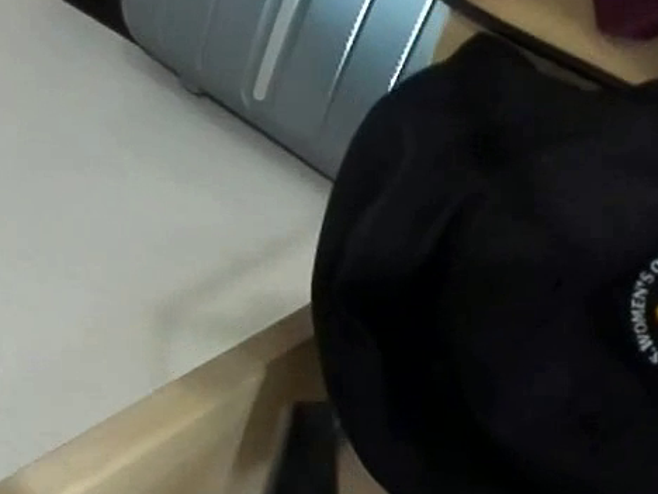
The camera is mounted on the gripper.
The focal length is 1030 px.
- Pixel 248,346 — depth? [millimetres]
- About 412 millimetres
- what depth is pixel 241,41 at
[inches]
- About 45.9 inches
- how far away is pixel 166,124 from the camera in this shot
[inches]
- About 48.3 inches
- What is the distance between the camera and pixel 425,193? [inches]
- About 14.7 inches
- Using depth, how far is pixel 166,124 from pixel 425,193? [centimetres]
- About 89.0 centimetres
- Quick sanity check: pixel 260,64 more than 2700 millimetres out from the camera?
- No
